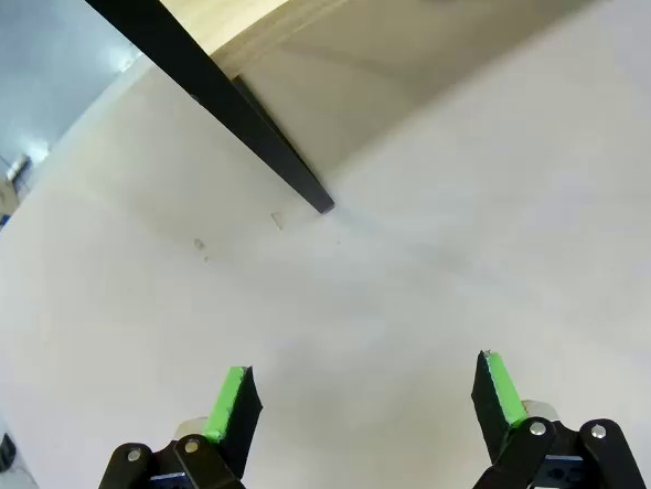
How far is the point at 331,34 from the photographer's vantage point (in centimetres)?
27.9

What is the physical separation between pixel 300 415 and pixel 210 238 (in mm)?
134

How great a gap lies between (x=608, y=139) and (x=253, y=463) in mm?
332

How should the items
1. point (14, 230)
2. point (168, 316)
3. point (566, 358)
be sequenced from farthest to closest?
point (14, 230) > point (168, 316) > point (566, 358)

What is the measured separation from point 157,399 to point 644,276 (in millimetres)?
354

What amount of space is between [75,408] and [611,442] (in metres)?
0.36

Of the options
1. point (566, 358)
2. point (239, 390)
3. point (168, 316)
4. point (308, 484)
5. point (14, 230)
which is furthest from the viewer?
point (14, 230)

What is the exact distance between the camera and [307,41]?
0.28 meters

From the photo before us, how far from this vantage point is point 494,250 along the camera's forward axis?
0.23 metres

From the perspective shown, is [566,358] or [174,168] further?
[174,168]

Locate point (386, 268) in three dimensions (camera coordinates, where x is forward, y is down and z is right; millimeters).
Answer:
(244, 15, 38)

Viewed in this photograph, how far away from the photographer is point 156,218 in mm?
284

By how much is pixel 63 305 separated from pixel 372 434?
0.27 m

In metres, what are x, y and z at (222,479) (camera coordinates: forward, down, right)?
(0.079, 0.054, -0.024)

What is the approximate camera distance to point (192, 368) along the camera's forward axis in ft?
0.85

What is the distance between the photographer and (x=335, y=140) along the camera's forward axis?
0.868ft

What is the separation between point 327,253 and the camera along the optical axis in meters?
0.25

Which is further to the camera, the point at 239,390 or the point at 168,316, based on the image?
the point at 168,316

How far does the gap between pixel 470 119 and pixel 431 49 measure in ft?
0.21

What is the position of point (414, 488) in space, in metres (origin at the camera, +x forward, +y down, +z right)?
(0.218, 0.155, 0.056)

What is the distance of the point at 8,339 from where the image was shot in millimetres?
306

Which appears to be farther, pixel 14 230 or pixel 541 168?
pixel 14 230

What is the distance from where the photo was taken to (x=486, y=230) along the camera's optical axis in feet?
0.77
